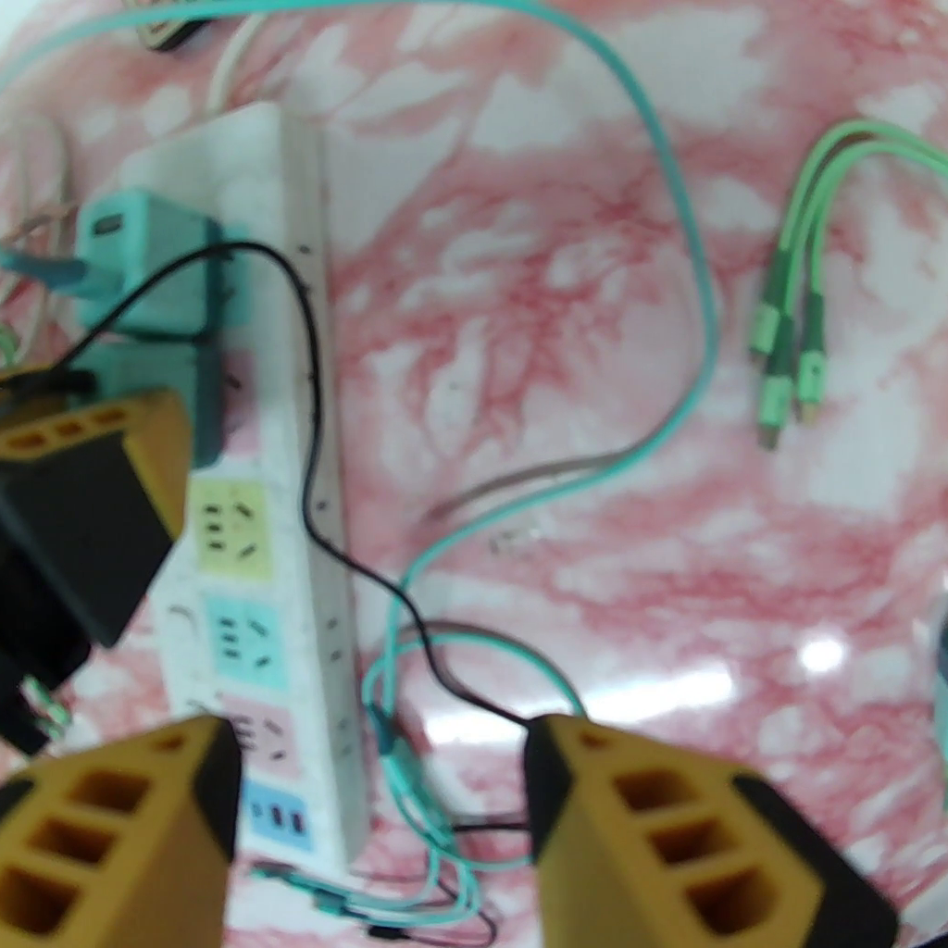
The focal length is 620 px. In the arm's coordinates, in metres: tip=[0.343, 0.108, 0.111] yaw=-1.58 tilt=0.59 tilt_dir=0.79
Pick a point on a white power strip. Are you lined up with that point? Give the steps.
White power strip: pixel (253, 617)
Going straight down, the gripper lands at: (541, 578)
Gap right in the picture ≈ -0.092 m
Gap up in the picture ≈ -0.017 m
Picture right, in the arm's axes = (cos(yaw), sin(yaw)) = (cos(-1.58), sin(-1.58)) = (-0.009, -1.000)
Picture up, in the arm's axes = (-sin(yaw), cos(yaw)) = (1.000, -0.009)
Move = gap right × picture right + gap up × picture up = -0.092 × (-0.009, -1.000) + (-0.017) × (1.000, -0.009) = (-0.016, 0.092) m
Goal = tip + move = (0.343, 0.108) + (-0.016, 0.092) = (0.327, 0.200) m
Length of the move = √((-0.016)² + 0.092²) = 0.093 m
Lined up (within 0.02 m)? 0.093 ≥ 0.02, so no
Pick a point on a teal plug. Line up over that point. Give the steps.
Teal plug: pixel (133, 231)
Going straight down, the gripper lands at: (541, 578)
Gap right in the picture ≈ -0.093 m
Gap up in the picture ≈ 0.104 m
Picture right, in the arm's axes = (cos(yaw), sin(yaw)) = (cos(-1.58), sin(-1.58)) = (-0.009, -1.000)
Picture up, in the arm's axes = (-sin(yaw), cos(yaw)) = (1.000, -0.009)
Move = gap right × picture right + gap up × picture up = -0.093 × (-0.009, -1.000) + 0.104 × (1.000, -0.009) = (0.105, 0.092) m
Goal = tip + move = (0.343, 0.108) + (0.105, 0.092) = (0.448, 0.200) m
Length of the move = √(0.105² + 0.092²) = 0.140 m
Lined up to begin with (within 0.02 m)? 0.140 ≥ 0.02, so no
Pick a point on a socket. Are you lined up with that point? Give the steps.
Socket: pixel (231, 531)
Going straight down, the gripper lands at: (541, 578)
Gap right in the picture ≈ -0.097 m
Gap up in the picture ≈ 0.013 m
Picture right, in the arm's axes = (cos(yaw), sin(yaw)) = (cos(-1.58), sin(-1.58)) = (-0.009, -1.000)
Picture up, in the arm's axes = (-sin(yaw), cos(yaw)) = (1.000, -0.009)
Move = gap right × picture right + gap up × picture up = -0.097 × (-0.009, -1.000) + 0.013 × (1.000, -0.009) = (0.014, 0.097) m
Goal = tip + move = (0.343, 0.108) + (0.014, 0.097) = (0.357, 0.205) m
Length of the move = √(0.014² + 0.097²) = 0.098 m
Lined up (within 0.02 m)? 0.098 ≥ 0.02, so no
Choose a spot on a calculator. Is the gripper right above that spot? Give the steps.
Calculator: pixel (166, 34)
Going straight down, the gripper lands at: (541, 578)
Gap right in the picture ≈ -0.148 m
Gap up in the picture ≈ 0.224 m
Picture right, in the arm's axes = (cos(yaw), sin(yaw)) = (cos(-1.58), sin(-1.58)) = (-0.009, -1.000)
Picture up, in the arm's axes = (-sin(yaw), cos(yaw)) = (1.000, -0.009)
Move = gap right × picture right + gap up × picture up = -0.148 × (-0.009, -1.000) + 0.224 × (1.000, -0.009) = (0.225, 0.146) m
Goal = tip + move = (0.343, 0.108) + (0.225, 0.146) = (0.568, 0.254) m
Length of the move = √(0.225² + 0.146²) = 0.268 m
Lined up (within 0.02 m)? 0.268 ≥ 0.02, so no
